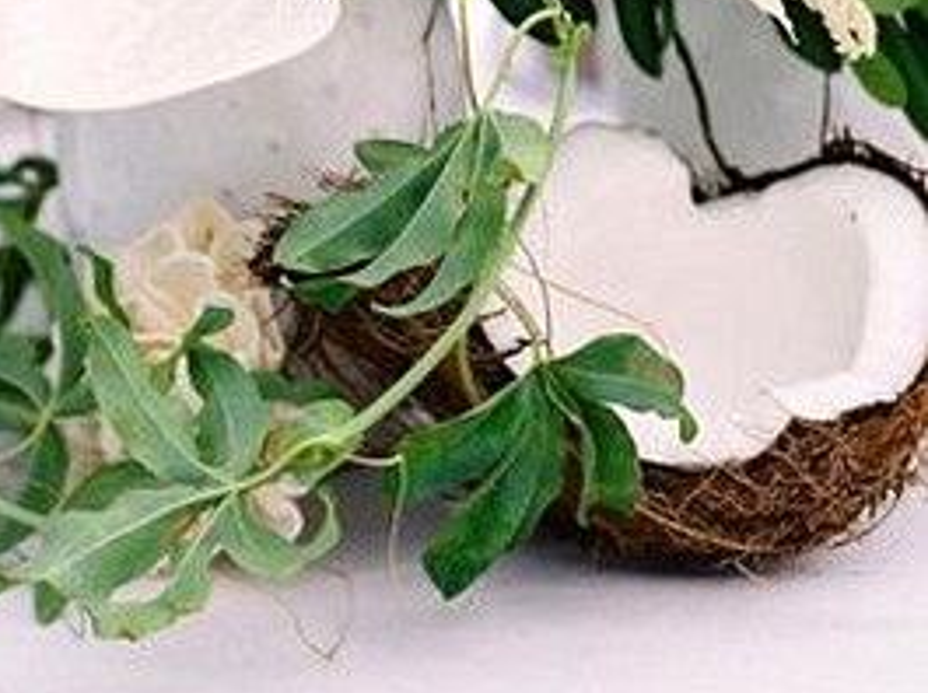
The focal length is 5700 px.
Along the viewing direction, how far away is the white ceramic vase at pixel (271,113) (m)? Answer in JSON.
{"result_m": 1.46}

